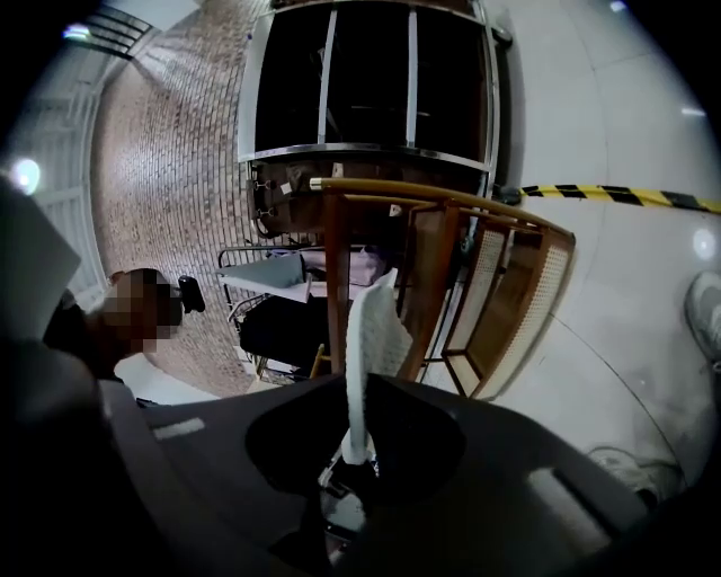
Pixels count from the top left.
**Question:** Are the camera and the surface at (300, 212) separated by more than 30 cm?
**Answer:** Yes.

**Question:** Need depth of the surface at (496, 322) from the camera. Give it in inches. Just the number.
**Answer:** 23.3

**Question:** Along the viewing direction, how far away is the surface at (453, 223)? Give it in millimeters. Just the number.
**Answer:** 270

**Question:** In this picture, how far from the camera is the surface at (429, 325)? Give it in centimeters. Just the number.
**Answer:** 35.3

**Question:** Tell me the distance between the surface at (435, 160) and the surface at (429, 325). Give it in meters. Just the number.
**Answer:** 0.522

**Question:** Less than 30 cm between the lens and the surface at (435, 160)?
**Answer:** No.

